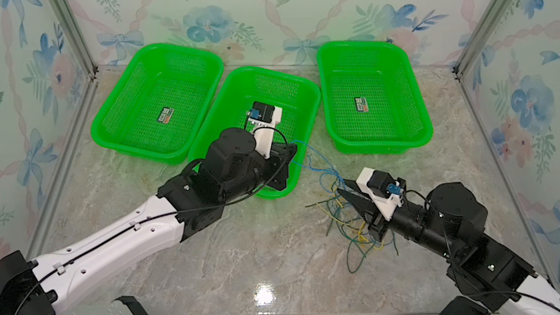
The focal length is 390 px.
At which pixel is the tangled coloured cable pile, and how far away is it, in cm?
(341, 215), 91.6 cm
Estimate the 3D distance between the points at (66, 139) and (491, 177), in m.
1.164
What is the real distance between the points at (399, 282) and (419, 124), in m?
0.386
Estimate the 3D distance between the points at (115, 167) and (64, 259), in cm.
57.7
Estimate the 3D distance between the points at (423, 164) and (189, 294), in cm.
65.7
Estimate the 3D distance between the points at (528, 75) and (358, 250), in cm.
62.4
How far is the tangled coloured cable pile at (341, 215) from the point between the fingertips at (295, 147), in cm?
27.6
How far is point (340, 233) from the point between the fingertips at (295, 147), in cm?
26.8
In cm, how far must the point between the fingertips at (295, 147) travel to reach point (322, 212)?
27.1
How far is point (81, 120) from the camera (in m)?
1.138
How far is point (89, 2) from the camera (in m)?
1.083
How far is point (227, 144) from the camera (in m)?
0.562
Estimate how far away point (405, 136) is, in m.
1.062
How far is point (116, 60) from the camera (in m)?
1.246
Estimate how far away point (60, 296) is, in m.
0.418
